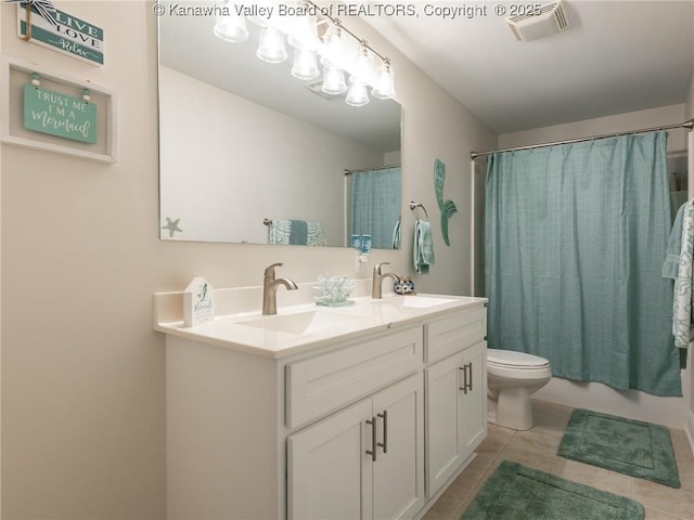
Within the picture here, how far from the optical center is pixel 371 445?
49.0 inches

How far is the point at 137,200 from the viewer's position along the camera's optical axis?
1.17 meters

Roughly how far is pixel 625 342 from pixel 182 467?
9.03 ft

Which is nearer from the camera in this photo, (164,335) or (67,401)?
(67,401)

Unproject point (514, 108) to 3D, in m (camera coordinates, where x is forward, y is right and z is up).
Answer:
(3.12, 1.31, 1.18)

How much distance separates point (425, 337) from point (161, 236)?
1.01 metres

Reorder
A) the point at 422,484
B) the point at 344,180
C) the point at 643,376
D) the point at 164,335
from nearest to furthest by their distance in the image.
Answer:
the point at 164,335 < the point at 422,484 < the point at 344,180 < the point at 643,376

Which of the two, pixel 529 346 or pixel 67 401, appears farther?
pixel 529 346

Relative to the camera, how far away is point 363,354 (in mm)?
1211

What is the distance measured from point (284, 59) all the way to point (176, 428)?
1405 millimetres

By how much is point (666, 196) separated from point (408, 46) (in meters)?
1.90

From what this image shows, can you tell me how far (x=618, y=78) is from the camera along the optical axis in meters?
2.60

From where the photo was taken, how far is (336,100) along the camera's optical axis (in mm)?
1894

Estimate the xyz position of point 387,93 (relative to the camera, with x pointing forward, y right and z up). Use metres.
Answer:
(2.04, 0.21, 0.85)

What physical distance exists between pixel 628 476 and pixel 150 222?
2.38 metres

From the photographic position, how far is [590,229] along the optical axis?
2.80 meters

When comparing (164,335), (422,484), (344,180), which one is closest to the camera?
(164,335)

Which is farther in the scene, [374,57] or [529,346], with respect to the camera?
[529,346]

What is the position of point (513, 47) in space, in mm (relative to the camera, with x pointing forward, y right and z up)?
(2236, 933, 1194)

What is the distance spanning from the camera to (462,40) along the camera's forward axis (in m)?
2.18

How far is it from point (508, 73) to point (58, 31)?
2.42 metres

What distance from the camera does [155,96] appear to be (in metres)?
1.22

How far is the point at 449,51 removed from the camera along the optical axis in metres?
2.29
